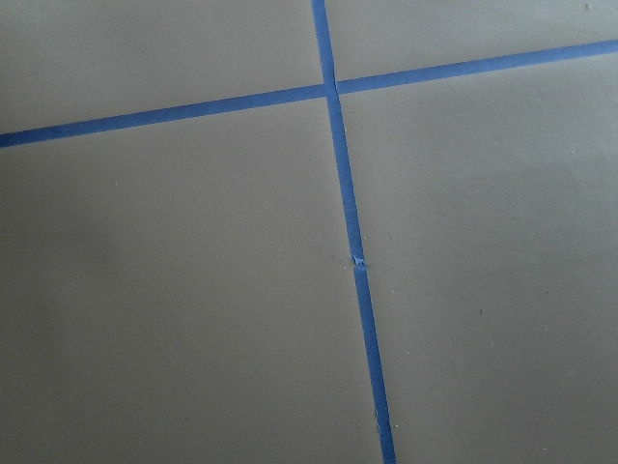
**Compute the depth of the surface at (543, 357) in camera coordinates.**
35.2 cm

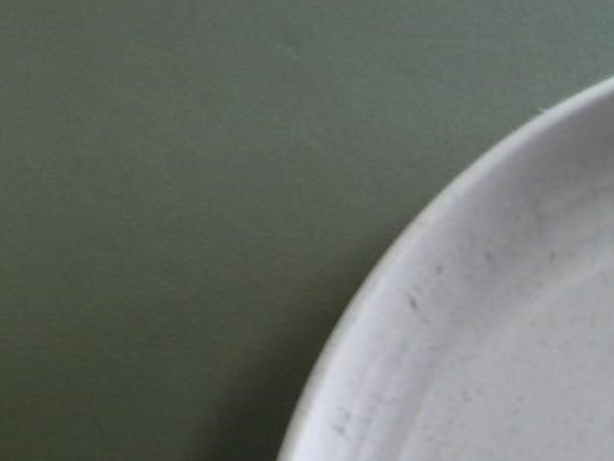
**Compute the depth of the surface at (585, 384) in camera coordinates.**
17.1 cm

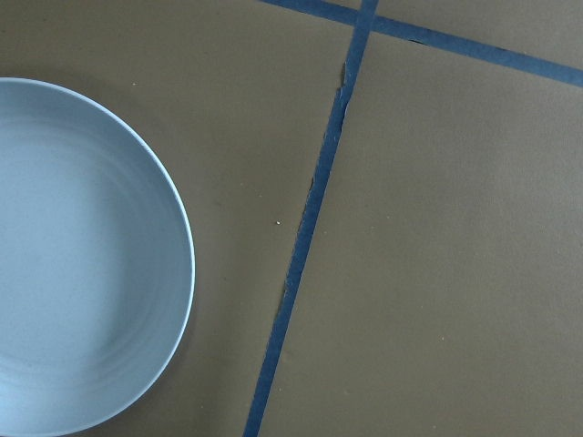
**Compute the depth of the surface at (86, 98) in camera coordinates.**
25.7 cm

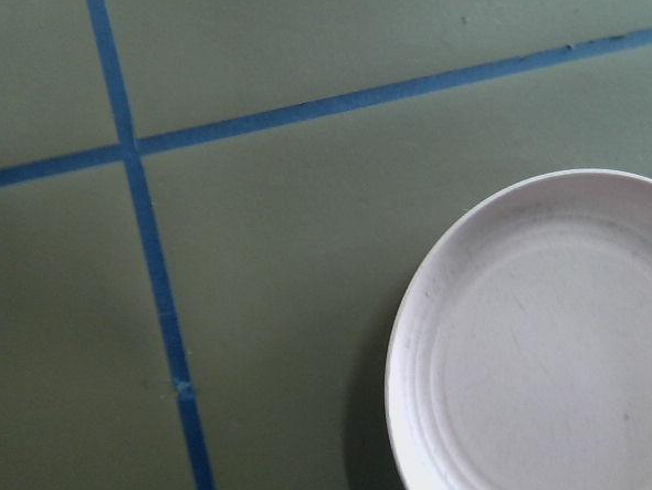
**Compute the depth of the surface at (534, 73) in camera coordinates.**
29.1 cm

